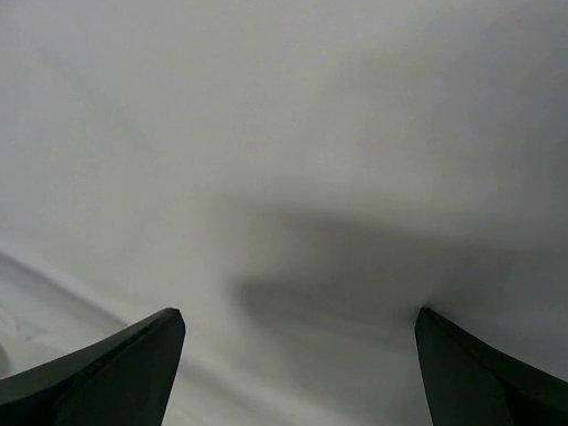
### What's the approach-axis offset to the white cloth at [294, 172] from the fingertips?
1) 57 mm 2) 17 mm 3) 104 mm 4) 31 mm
4)

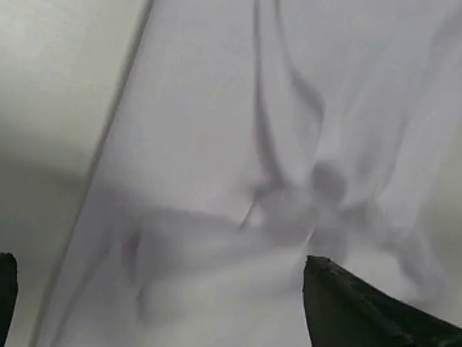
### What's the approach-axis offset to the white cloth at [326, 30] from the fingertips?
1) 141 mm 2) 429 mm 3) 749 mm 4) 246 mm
1)

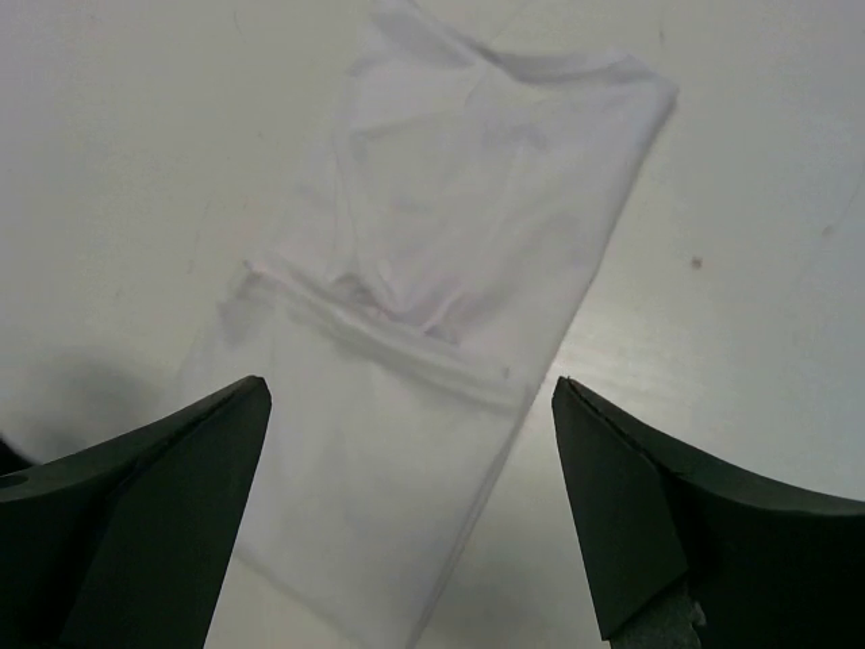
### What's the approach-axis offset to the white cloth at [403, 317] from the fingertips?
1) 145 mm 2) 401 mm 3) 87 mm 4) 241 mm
1)

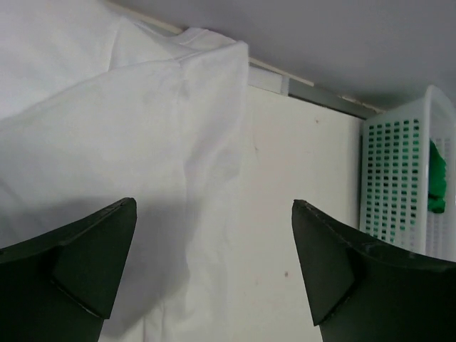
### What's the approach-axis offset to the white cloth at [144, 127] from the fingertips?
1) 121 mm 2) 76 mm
2)

